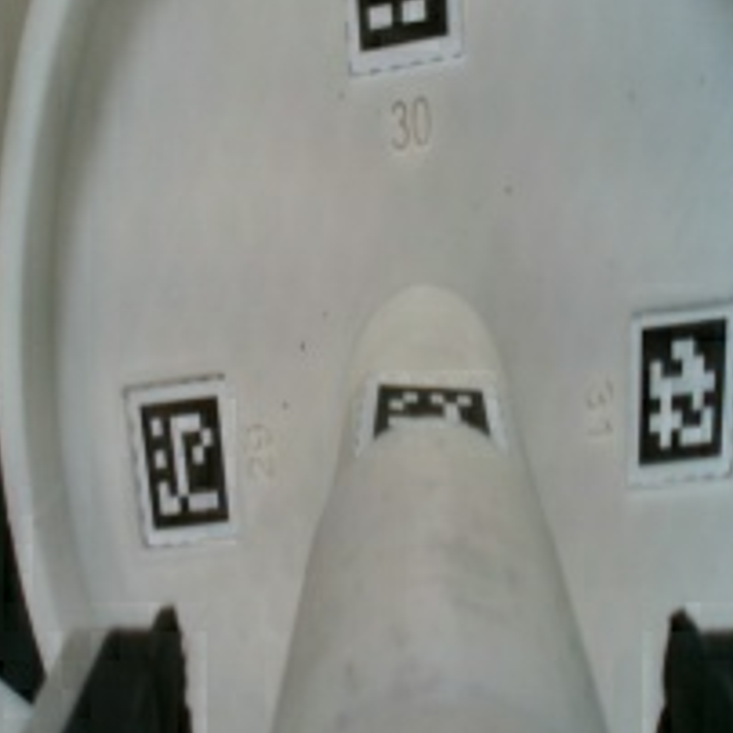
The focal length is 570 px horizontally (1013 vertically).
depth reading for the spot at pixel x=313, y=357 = 5.7 in
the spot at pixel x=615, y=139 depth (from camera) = 5.1 in
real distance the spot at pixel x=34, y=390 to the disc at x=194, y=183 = 1.9 in
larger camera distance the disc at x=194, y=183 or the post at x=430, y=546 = the disc
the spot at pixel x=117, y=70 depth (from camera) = 5.3 in
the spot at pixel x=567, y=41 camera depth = 5.0 in
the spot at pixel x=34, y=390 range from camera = 5.6 in
